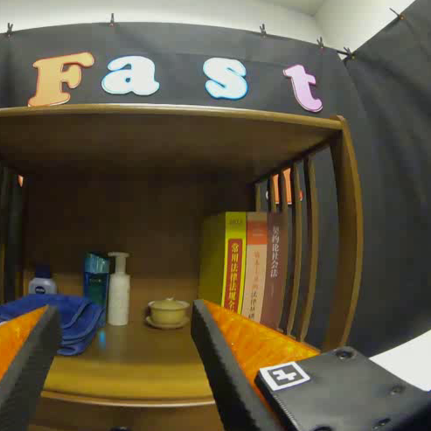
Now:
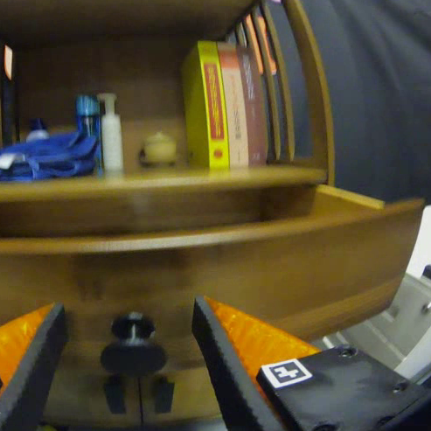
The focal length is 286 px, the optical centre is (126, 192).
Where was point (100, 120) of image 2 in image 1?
[109, 279]
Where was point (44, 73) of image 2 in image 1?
[55, 205]
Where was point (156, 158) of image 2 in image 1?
[163, 322]
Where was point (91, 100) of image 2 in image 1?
[100, 259]
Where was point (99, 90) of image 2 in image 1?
[110, 241]
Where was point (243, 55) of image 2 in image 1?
[274, 226]
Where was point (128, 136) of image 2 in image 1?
[136, 294]
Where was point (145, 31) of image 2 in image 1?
[169, 173]
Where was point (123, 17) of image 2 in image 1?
[147, 162]
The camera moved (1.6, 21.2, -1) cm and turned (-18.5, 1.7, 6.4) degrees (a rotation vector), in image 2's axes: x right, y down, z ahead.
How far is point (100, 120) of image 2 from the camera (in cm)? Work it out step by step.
Same point in image 1: (109, 279)
Lens distortion: too large to triangulate
Estimated depth ≈ 69.1 cm
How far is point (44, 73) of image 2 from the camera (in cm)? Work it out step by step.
Same point in image 1: (55, 205)
Lens distortion: too large to triangulate
Estimated depth ≈ 70.5 cm
